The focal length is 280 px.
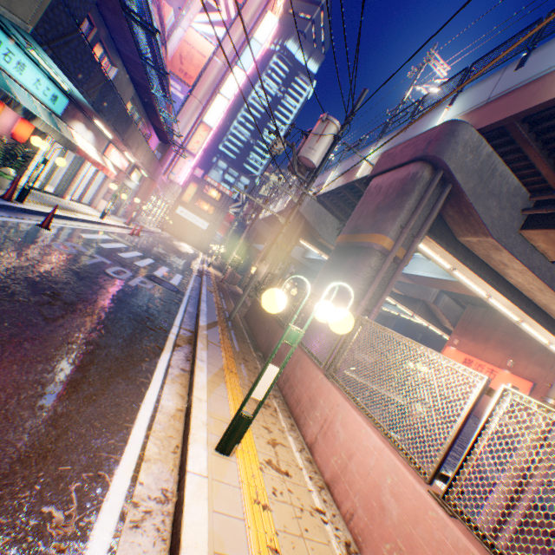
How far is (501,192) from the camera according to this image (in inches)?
362

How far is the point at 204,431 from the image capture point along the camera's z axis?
3.39m

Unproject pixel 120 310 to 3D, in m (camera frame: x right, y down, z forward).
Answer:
(-3.41, 0.70, 6.00)

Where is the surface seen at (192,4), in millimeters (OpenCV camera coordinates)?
(-7936, -25338, 25781)

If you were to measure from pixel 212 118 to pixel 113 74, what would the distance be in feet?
58.1

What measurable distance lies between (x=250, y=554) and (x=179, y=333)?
496 centimetres

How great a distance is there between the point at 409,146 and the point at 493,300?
26.5ft

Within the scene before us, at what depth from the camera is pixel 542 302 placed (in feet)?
38.2

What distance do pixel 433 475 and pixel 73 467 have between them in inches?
127

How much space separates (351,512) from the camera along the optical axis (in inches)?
125

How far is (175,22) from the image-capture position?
24.1m

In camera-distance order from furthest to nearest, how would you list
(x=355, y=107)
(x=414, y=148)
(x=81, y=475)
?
(x=355, y=107) > (x=414, y=148) > (x=81, y=475)

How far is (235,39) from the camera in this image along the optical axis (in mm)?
27344

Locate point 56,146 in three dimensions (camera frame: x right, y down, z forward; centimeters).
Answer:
(-1352, -805, 1700)

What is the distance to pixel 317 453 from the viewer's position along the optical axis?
410cm

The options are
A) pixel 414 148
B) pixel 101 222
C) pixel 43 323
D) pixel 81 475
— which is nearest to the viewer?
pixel 81 475

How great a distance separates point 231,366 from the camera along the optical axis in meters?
5.91

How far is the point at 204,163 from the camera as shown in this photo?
7744 cm

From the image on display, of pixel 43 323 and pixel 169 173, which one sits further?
pixel 169 173

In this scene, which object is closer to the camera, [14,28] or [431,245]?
[14,28]

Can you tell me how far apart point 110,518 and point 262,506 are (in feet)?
4.55

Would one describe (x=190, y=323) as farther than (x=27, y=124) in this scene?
No

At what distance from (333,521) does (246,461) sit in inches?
45.8
